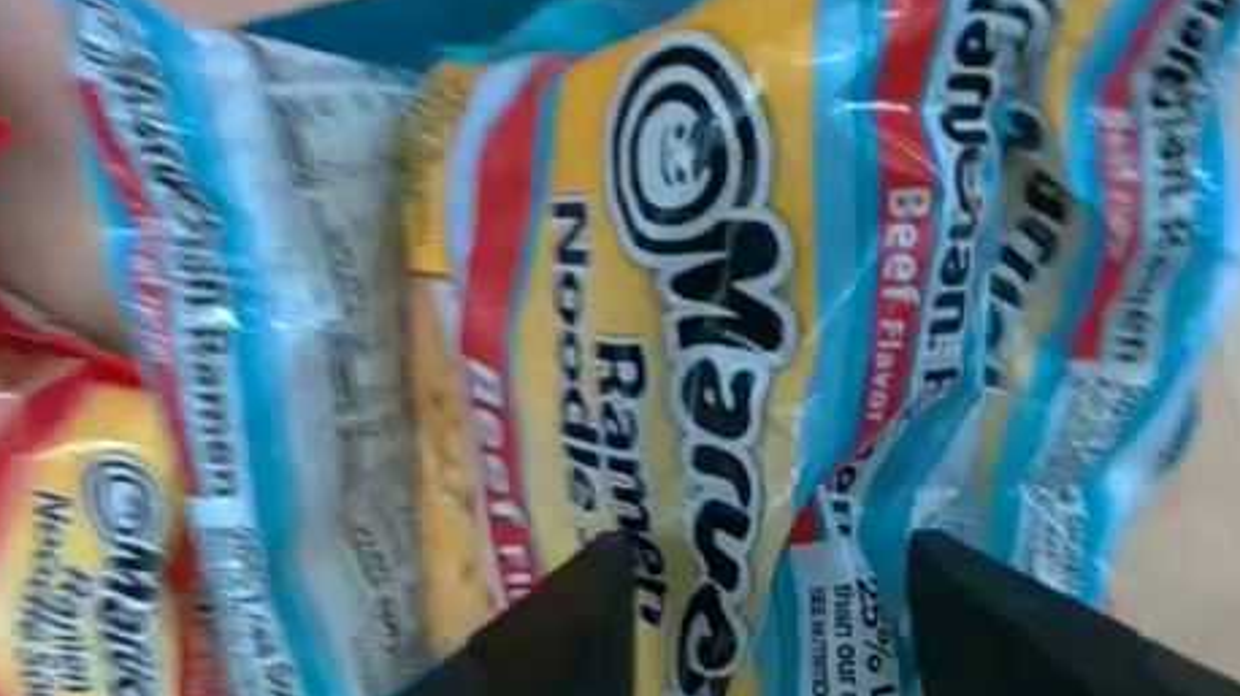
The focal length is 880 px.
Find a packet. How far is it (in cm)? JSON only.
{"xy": [236, 120], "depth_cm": 12.6}
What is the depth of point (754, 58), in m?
0.105
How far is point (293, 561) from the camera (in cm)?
14.4
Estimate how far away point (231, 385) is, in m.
0.136
